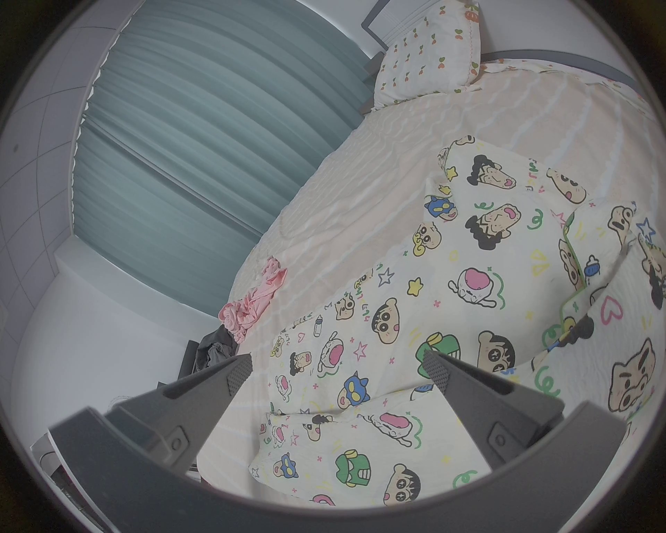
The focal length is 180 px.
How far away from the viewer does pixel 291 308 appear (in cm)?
42.0

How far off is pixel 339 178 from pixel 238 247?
137.5 centimetres

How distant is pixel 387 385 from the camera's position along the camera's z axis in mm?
171

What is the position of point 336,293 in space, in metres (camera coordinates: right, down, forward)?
(0.007, 0.046, 0.315)

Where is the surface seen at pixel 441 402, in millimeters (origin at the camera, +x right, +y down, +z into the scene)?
(98, 122, 124)

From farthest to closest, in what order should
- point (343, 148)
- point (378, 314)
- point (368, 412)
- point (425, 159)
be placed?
point (343, 148), point (425, 159), point (378, 314), point (368, 412)

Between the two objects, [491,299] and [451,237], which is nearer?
[491,299]

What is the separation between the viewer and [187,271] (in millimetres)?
1692

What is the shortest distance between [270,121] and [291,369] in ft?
4.834

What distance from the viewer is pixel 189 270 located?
1694 millimetres

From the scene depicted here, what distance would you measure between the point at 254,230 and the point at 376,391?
164.6 cm

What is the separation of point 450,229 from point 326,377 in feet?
0.848

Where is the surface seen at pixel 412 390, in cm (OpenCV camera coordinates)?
(6.9, 10.7, 13.0)

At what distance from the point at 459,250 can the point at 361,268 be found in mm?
160

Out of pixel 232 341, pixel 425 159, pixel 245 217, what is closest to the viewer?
pixel 425 159

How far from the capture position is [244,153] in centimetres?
113.2

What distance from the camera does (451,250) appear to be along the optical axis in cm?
18.2

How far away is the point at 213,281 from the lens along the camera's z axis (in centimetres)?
184.9

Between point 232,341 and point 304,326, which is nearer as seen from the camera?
point 304,326

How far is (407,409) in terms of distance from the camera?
0.136 meters

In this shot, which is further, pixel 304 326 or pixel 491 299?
pixel 304 326

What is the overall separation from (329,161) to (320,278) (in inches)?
31.81

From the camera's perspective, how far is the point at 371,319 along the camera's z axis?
0.234 meters
